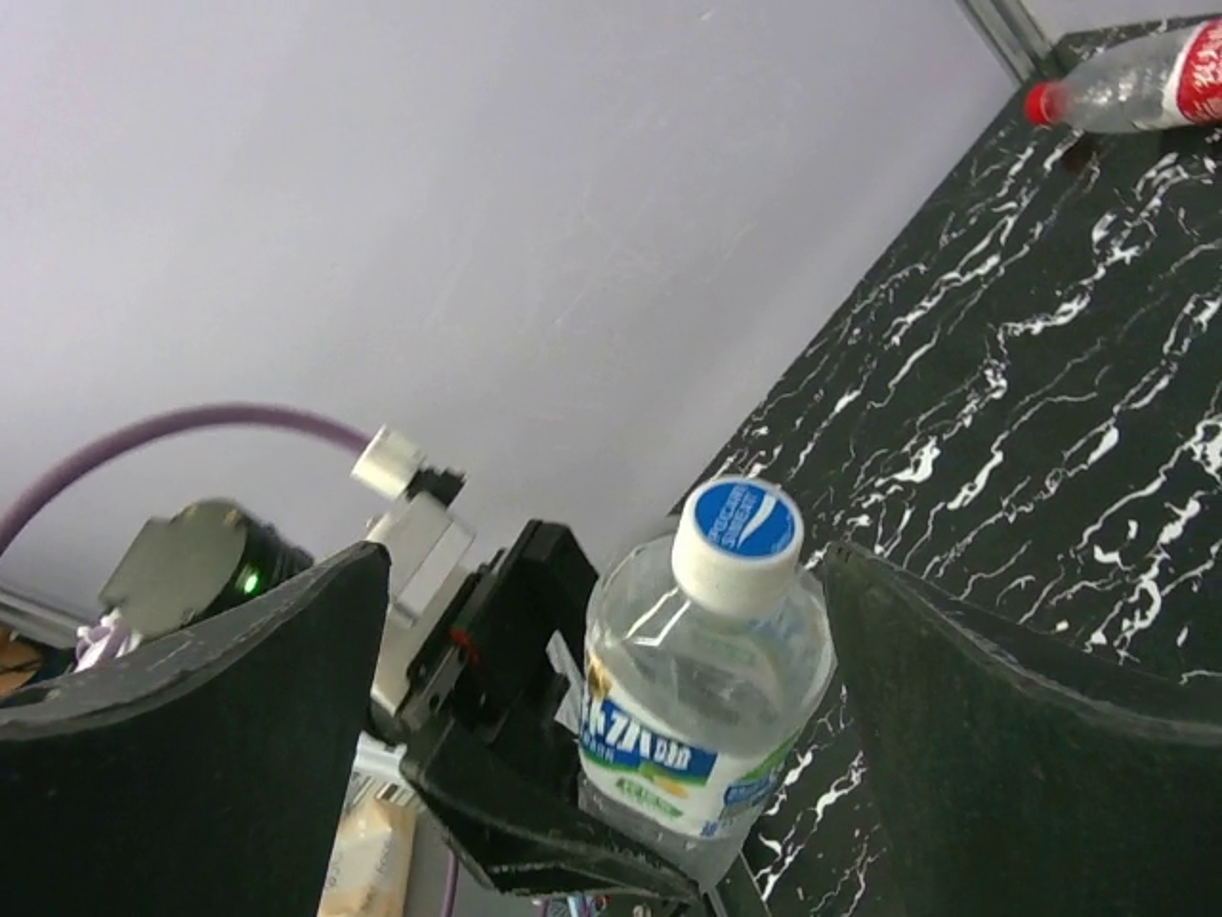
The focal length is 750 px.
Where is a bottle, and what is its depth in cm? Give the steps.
Position in the image: (711, 660)
Edges: (591, 608), (805, 721)
Size in the image = √((805 - 591)² + (721 - 608)²) = 242 px
Actual size ≈ 6.5 cm
Distance = focal length × actual size / size in the image = 750 × 6.5 / 242 = 20.1 cm
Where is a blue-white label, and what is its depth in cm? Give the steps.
Position in the image: (745, 520)
Edges: (697, 519), (795, 519)
Size in the image = 795 - 697 = 98 px
Actual size ≈ 2.4 cm
Distance = focal length × actual size / size in the image = 750 × 2.4 / 98 = 18.4 cm
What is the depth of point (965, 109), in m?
0.753
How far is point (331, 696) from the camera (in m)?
0.118
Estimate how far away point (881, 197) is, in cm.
77.3
